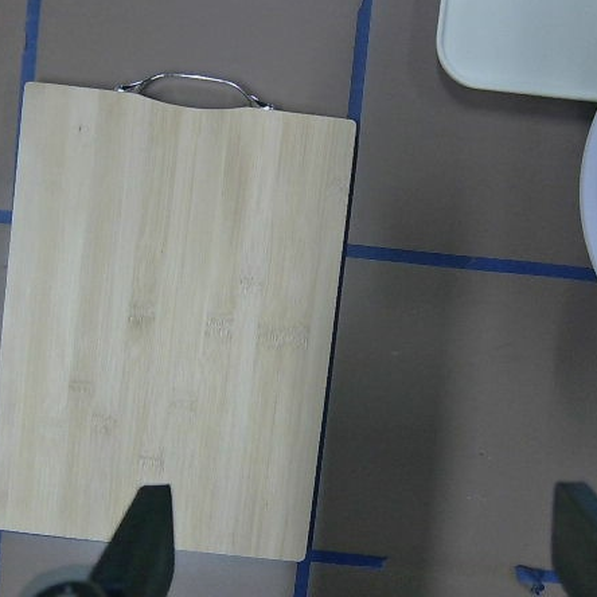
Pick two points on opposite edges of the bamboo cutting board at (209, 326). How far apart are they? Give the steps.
Real size ≈ 24.1 cm
Opposite edges: (6, 304), (330, 340)
Size in the image = √((330 − 6)² + (340 − 304)²) = 326 px
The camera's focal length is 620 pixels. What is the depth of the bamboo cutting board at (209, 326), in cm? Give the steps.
Distance from the camera = focal length × real size / size in the image = 620 × 24.1 / 326 = 45.8 cm
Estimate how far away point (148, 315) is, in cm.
46.1
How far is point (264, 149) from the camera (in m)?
0.453
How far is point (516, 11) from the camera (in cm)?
45.6
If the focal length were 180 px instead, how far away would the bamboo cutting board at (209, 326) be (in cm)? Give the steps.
Distance from the camera = focal length × real size / size in the image = 180 × 24.1 / 326 = 13.3 cm
